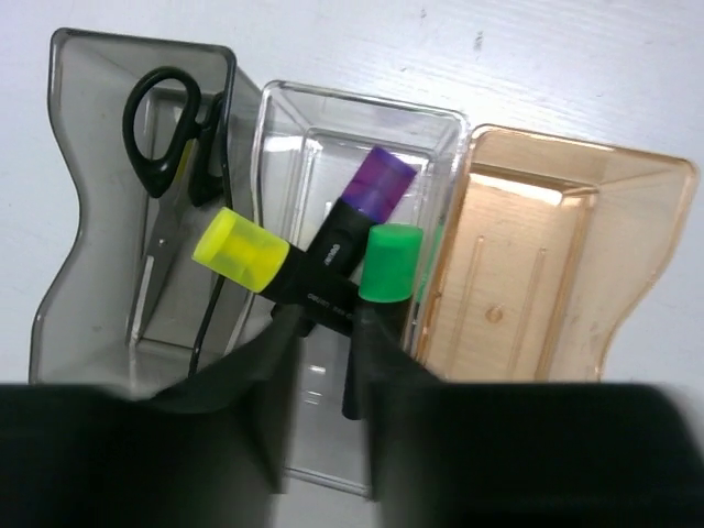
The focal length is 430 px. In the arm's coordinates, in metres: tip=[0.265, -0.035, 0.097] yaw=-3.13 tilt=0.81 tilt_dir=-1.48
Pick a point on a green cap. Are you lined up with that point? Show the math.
Green cap: at (394, 244)
Spot straight below the gripper: (343, 294)
Error right in the picture ≈ 0.023 m
Error up in the picture ≈ 0.024 m
Picture right, in the arm's axes = (cos(yaw), sin(yaw)) = (cos(-3.13), sin(-3.13)) = (-1.000, -0.012)
Picture up, in the arm's axes = (-sin(yaw), cos(yaw)) = (0.012, -1.000)
Move = error right × picture right + error up × picture up = 0.023 × (-1.000, -0.012) + 0.024 × (0.012, -1.000) = (-0.023, -0.024) m
Target = tip + move = (0.265, -0.035) + (-0.023, -0.024) = (0.242, -0.059) m
Distance to move = √((-0.023)² + (-0.024)²) = 0.033 m
Lined up (within 0.02 m)? 0.033 ≥ 0.02, so no
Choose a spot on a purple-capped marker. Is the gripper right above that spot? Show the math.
Purple-capped marker: at (382, 180)
Spot straight below the gripper: (343, 294)
Error right in the picture ≈ 0.018 m
Error up in the picture ≈ 0.054 m
Picture right, in the arm's axes = (cos(yaw), sin(yaw)) = (cos(-3.13), sin(-3.13)) = (-1.000, -0.012)
Picture up, in the arm's axes = (-sin(yaw), cos(yaw)) = (0.012, -1.000)
Move = error right × picture right + error up × picture up = 0.018 × (-1.000, -0.012) + 0.054 × (0.012, -1.000) = (-0.017, -0.054) m
Target = tip + move = (0.265, -0.035) + (-0.017, -0.054) = (0.248, -0.089) m
Distance to move = √((-0.017)² + (-0.054)²) = 0.057 m
Lined up (within 0.02 m)? 0.057 ≥ 0.02, so no
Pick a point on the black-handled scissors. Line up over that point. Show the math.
Black-handled scissors: at (177, 178)
Spot straight below the gripper: (343, 294)
Error right in the picture ≈ -0.084 m
Error up in the picture ≈ 0.056 m
Picture right, in the arm's axes = (cos(yaw), sin(yaw)) = (cos(-3.13), sin(-3.13)) = (-1.000, -0.012)
Picture up, in the arm's axes = (-sin(yaw), cos(yaw)) = (0.012, -1.000)
Move = error right × picture right + error up × picture up = -0.084 × (-1.000, -0.012) + 0.056 × (0.012, -1.000) = (0.085, -0.055) m
Target = tip + move = (0.265, -0.035) + (0.085, -0.055) = (0.350, -0.090) m
Distance to move = √(0.085² + (-0.055)²) = 0.101 m
Already lined up (within 0.02 m)? 0.101 ≥ 0.02, so no
